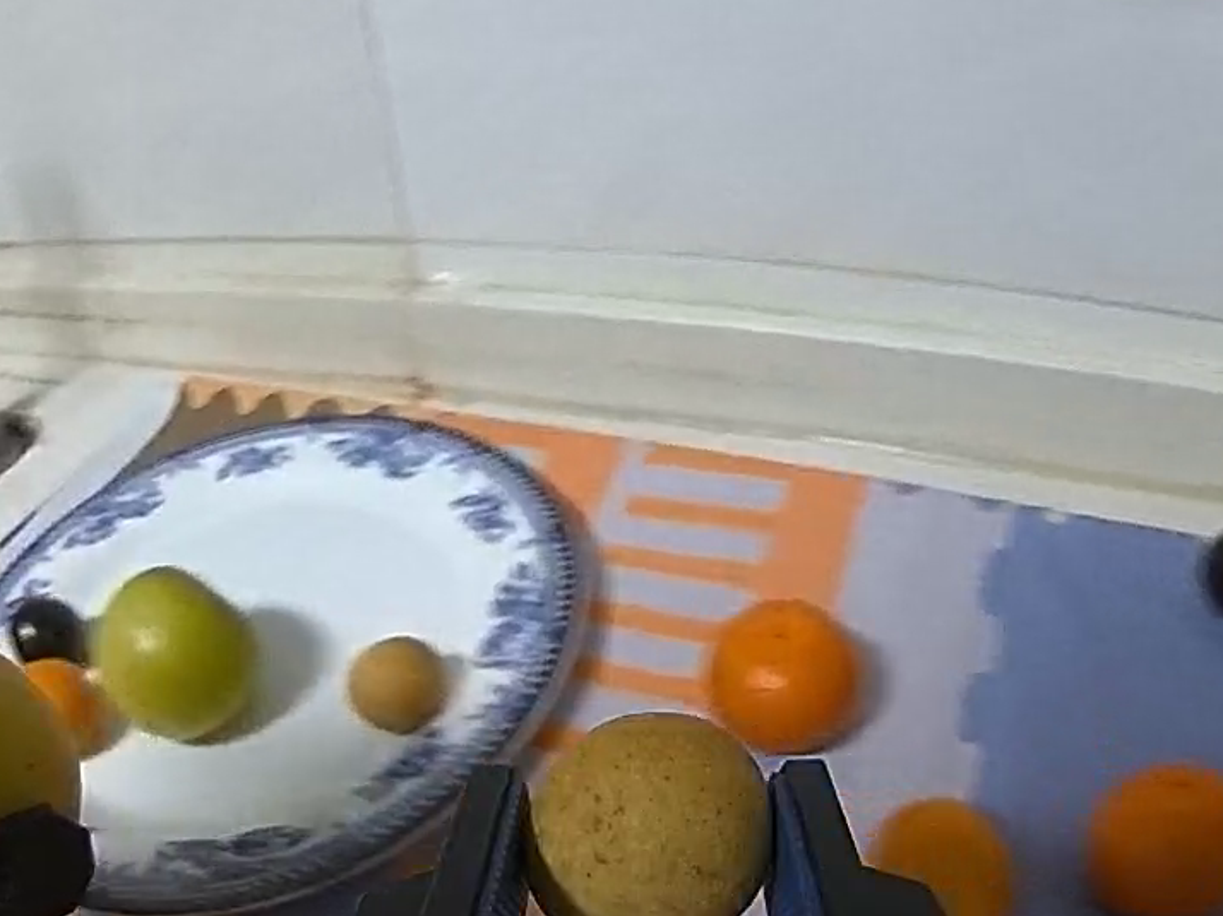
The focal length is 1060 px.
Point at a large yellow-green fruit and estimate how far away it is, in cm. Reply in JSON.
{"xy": [177, 656], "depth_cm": 26.3}
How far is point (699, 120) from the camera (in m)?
0.339
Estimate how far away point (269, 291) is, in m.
0.431
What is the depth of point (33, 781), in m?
0.146
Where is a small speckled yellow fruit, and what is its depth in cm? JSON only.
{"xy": [651, 826], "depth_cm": 10.4}
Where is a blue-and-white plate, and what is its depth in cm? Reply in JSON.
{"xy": [338, 531], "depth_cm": 35.4}
